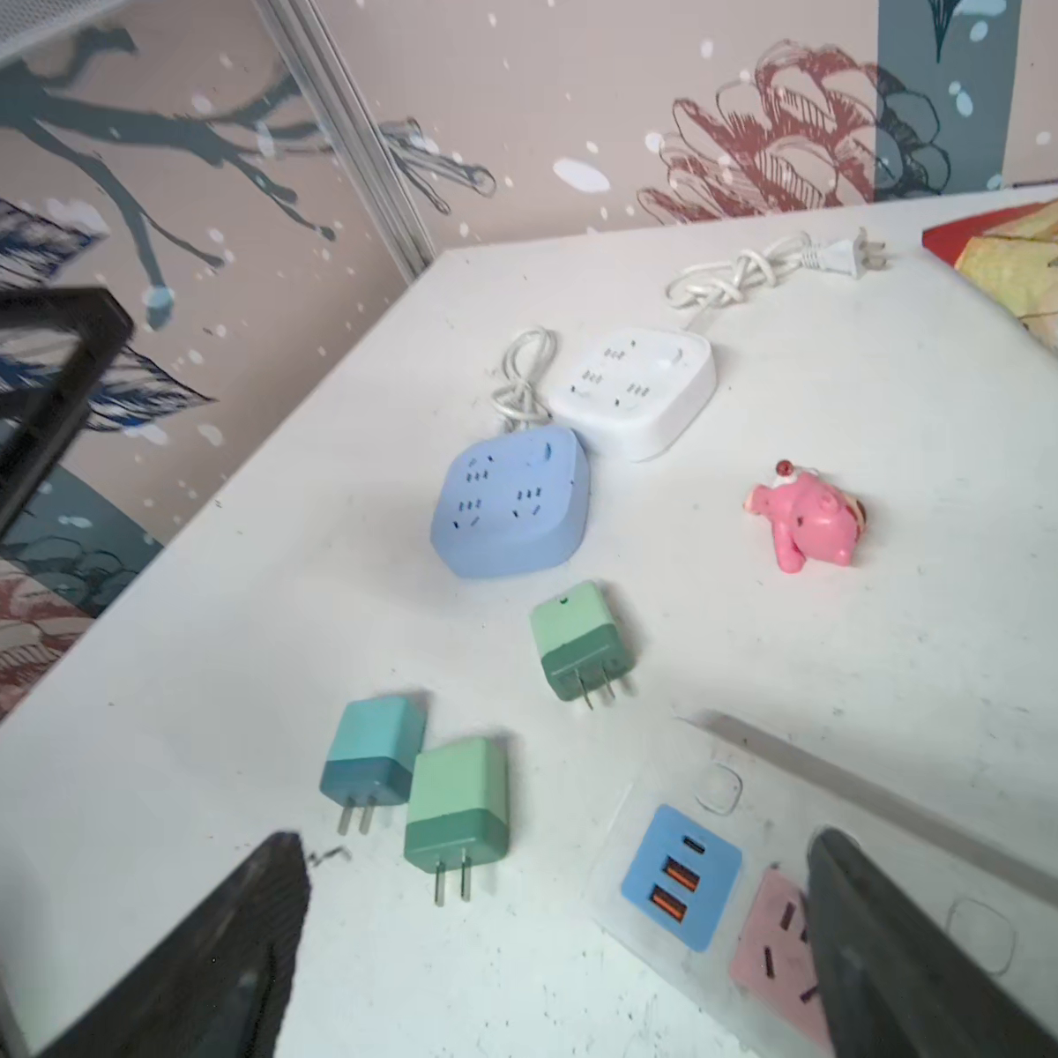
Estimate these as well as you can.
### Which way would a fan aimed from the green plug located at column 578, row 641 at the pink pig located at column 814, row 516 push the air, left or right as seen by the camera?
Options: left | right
right

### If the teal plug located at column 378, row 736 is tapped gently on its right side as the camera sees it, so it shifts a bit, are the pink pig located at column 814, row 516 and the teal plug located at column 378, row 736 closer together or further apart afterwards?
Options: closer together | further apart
further apart

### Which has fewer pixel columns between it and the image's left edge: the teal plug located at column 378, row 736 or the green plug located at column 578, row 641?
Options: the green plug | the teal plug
the teal plug

